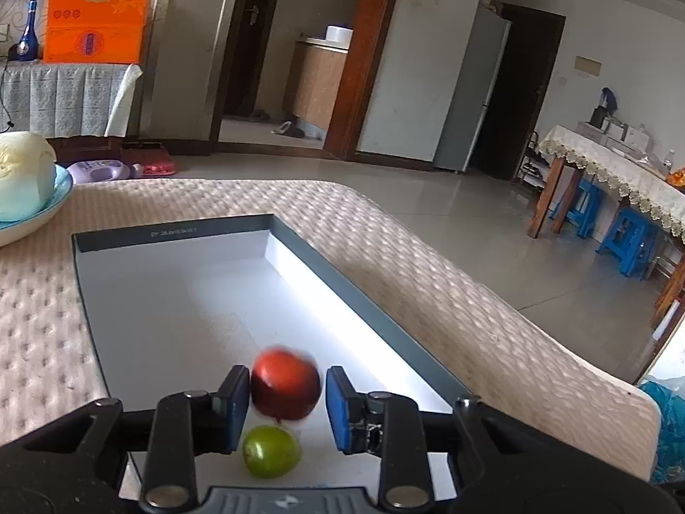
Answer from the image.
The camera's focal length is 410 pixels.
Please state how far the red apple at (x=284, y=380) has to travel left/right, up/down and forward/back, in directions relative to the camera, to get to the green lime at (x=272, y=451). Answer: 0.2 in to the left, 1.7 in down and 1.2 in forward
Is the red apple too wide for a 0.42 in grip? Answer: yes
